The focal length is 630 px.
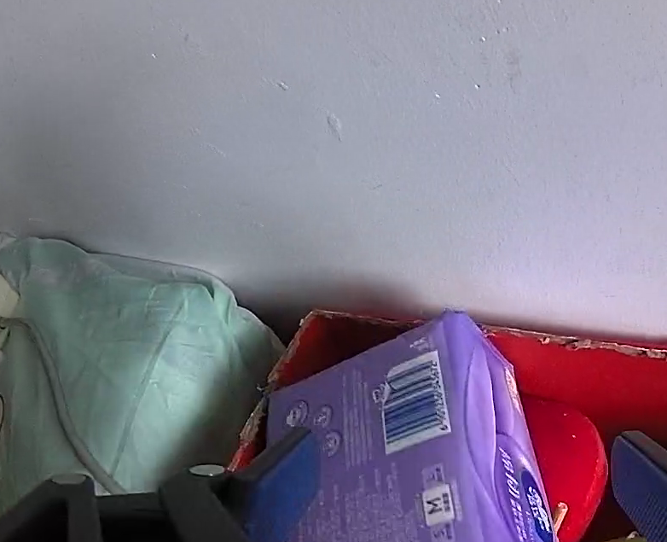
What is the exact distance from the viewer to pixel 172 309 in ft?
1.116

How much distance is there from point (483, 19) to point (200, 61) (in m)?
0.120

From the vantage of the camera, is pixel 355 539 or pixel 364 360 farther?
pixel 364 360

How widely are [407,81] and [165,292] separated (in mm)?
210

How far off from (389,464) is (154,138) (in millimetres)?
182

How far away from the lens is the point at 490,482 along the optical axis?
18.7cm

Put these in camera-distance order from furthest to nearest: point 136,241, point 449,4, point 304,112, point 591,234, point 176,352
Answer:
1. point 136,241
2. point 176,352
3. point 304,112
4. point 591,234
5. point 449,4

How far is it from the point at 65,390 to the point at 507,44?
28.8 cm

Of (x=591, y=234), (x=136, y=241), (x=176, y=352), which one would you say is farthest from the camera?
(x=136, y=241)

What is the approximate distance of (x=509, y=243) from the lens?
22.2cm

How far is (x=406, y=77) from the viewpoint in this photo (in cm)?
19.1

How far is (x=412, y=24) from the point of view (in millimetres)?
175

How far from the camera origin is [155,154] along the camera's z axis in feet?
0.972

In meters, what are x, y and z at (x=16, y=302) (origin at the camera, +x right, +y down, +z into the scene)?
(-0.226, 0.021, 0.412)

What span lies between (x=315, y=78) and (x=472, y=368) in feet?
0.367

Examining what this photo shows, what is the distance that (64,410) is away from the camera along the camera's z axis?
0.317 m

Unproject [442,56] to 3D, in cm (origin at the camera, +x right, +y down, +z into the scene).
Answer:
(3.0, -6.3, 17.8)

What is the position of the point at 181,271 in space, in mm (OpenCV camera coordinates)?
(-88, 0, 362)

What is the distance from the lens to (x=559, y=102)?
0.551 feet

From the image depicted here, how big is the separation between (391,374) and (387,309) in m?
0.068

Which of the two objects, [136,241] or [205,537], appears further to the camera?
[136,241]

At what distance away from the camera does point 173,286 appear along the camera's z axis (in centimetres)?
35.2

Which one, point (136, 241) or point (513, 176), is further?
point (136, 241)
